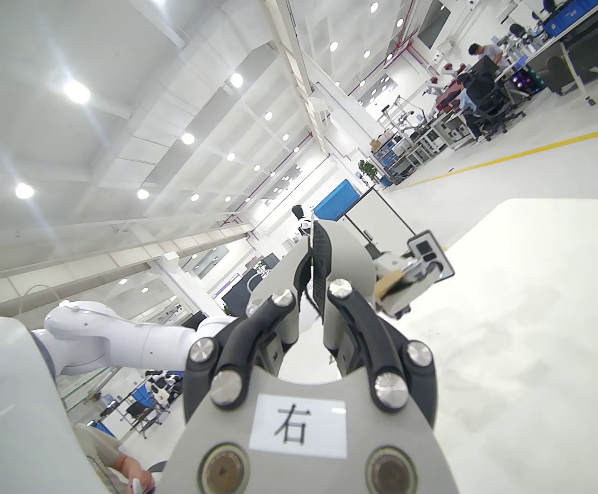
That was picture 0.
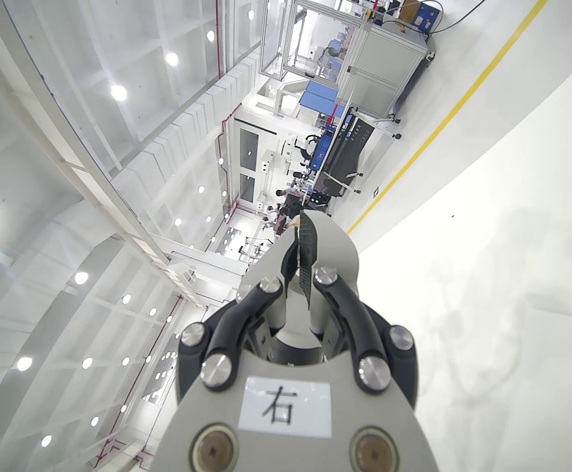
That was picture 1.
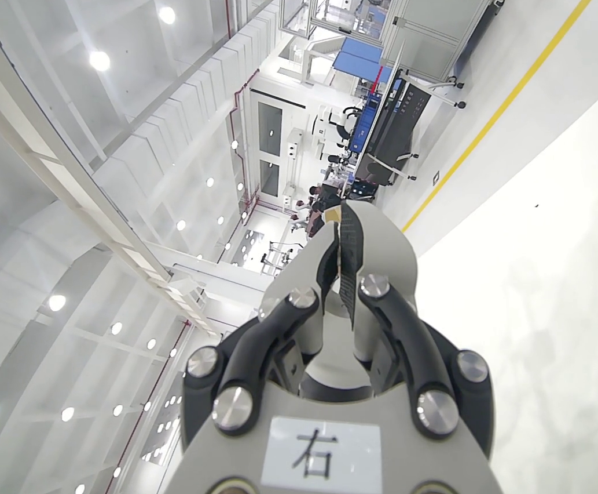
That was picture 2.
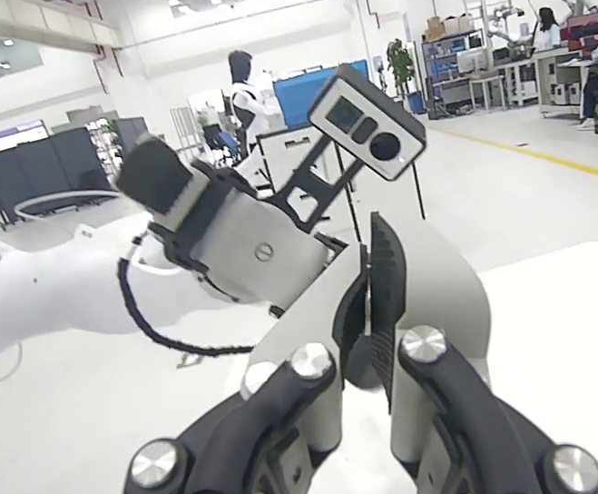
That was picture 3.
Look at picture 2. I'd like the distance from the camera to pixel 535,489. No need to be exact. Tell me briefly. 0.24 metres from the camera.
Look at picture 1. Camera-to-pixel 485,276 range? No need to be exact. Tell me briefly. Close to 0.26 metres.
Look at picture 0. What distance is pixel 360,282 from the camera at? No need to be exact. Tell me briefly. That's 0.10 metres.
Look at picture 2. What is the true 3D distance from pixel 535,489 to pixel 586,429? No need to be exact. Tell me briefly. My estimate is 0.08 metres.
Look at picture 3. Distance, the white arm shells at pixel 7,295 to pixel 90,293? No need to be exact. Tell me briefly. About 0.08 metres.
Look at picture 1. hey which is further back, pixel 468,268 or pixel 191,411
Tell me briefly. I think pixel 468,268.
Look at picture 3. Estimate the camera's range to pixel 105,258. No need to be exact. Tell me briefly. Estimated at 0.41 metres.
